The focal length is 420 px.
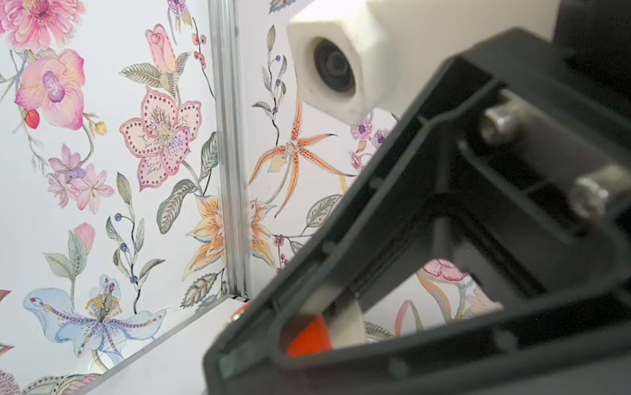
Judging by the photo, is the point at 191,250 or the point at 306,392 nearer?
the point at 306,392

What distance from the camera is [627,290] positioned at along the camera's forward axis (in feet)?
0.179

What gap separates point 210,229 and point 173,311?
0.538 feet

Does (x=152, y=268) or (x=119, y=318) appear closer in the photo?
(x=119, y=318)

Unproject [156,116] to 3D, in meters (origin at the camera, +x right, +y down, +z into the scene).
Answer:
(-0.266, -0.122, 0.681)

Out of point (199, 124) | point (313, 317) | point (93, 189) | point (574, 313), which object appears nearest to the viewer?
point (574, 313)

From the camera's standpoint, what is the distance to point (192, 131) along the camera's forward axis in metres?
0.755

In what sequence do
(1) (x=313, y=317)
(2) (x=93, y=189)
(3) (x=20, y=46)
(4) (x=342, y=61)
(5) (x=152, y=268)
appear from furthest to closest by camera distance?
1. (5) (x=152, y=268)
2. (2) (x=93, y=189)
3. (3) (x=20, y=46)
4. (4) (x=342, y=61)
5. (1) (x=313, y=317)

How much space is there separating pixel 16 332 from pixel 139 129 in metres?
0.320

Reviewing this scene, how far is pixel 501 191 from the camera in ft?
0.253

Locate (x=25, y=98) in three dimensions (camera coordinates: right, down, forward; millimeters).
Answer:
(-365, -115, 507)

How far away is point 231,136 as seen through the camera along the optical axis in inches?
31.84

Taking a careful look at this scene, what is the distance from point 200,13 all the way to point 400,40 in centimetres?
70.4

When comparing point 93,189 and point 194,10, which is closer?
point 93,189

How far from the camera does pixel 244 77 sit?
31.08 inches

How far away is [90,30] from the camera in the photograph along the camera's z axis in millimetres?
573

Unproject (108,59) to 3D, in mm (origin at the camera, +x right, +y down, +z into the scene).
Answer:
(-303, -186, 599)

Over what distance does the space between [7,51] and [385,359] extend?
59.6cm

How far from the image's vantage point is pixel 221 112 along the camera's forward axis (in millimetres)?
800

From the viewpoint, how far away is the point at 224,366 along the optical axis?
0.072 m

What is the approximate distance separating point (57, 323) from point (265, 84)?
0.498m

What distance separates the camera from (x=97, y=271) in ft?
2.005

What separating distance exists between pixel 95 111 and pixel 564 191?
63.9 centimetres
